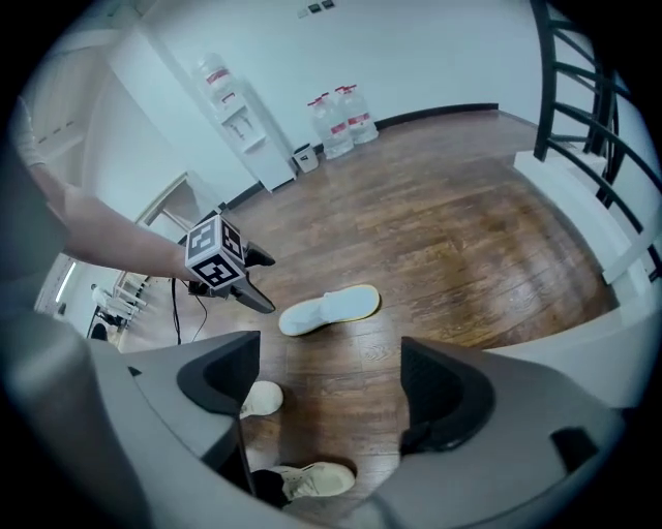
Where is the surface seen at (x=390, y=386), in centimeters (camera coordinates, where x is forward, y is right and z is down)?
(32.4, 16.1, 32.4)

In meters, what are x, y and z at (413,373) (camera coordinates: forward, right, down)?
(0.065, 0.044, 0.059)

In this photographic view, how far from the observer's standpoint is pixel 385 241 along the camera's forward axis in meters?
0.573

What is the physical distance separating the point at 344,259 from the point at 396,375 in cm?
42.1

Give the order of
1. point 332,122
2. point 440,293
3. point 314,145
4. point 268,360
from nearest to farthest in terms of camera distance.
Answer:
point 440,293
point 268,360
point 332,122
point 314,145

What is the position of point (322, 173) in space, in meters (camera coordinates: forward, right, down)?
(1.184, -0.049, -0.732)

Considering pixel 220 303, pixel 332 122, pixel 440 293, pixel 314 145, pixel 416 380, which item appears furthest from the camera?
pixel 314 145

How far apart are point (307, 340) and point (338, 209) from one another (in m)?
0.639

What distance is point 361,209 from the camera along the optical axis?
2.388ft

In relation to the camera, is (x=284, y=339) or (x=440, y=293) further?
(x=284, y=339)

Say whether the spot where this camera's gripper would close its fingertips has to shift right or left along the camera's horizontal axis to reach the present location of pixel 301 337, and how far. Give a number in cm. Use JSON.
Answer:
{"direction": "left", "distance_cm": 8.4}

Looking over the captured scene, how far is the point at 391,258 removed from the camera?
0.522 m

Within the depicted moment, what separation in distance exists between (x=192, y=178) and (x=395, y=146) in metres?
2.223

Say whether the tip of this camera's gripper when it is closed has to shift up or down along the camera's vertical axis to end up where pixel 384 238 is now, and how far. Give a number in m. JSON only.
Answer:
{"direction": "up", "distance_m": 0.145}

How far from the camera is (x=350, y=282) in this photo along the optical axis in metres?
0.541

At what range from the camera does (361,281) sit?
52.6cm

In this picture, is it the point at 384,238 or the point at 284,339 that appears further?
the point at 384,238

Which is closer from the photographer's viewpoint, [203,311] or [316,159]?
[203,311]

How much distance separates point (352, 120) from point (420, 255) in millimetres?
1419

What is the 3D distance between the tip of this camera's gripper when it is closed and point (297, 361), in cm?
45.5

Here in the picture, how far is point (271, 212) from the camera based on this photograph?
114.9cm

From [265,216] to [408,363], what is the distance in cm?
127.5

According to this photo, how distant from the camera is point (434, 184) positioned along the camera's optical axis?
0.623 m

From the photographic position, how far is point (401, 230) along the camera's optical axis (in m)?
0.565

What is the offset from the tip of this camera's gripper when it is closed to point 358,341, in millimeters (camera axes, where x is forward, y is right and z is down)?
(317, 95, 181)

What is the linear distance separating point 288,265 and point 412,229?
557mm

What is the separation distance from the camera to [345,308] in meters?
0.491
